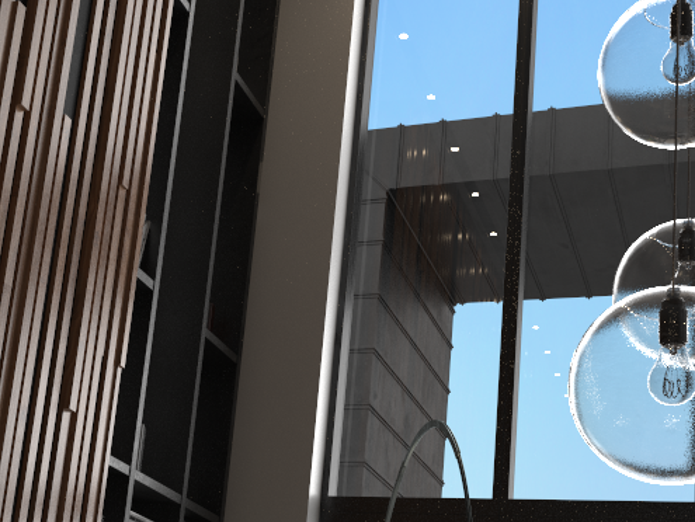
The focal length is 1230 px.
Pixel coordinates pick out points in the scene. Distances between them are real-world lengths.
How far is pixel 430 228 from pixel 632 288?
14.0 feet

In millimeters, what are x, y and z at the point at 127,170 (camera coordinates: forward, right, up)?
(4684, -834, 340)

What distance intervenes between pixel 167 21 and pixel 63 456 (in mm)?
1926

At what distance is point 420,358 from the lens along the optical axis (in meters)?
6.11

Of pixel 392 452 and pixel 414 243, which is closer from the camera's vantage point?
pixel 392 452

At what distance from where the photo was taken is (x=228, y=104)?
6129 millimetres

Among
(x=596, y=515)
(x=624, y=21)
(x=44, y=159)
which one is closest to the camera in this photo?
(x=624, y=21)

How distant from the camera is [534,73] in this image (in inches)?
258

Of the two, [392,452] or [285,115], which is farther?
[285,115]

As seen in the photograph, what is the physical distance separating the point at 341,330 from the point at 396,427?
56 centimetres

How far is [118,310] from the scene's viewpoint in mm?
4558

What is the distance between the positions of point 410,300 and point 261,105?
1.32 metres

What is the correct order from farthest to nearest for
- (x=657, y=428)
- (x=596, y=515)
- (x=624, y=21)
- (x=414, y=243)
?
1. (x=414, y=243)
2. (x=596, y=515)
3. (x=624, y=21)
4. (x=657, y=428)

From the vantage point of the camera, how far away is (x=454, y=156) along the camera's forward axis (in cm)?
651

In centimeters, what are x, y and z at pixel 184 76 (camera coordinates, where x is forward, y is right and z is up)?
(566, -74, 82)

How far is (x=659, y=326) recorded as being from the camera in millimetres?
1448

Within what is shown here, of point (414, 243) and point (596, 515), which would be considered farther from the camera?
point (414, 243)

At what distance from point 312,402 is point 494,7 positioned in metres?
2.35

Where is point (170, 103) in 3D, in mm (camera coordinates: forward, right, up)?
(5589, -793, 697)

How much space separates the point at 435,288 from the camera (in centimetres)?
624

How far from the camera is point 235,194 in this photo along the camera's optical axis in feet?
21.2

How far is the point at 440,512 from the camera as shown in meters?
5.65

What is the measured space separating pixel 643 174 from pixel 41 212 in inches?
126
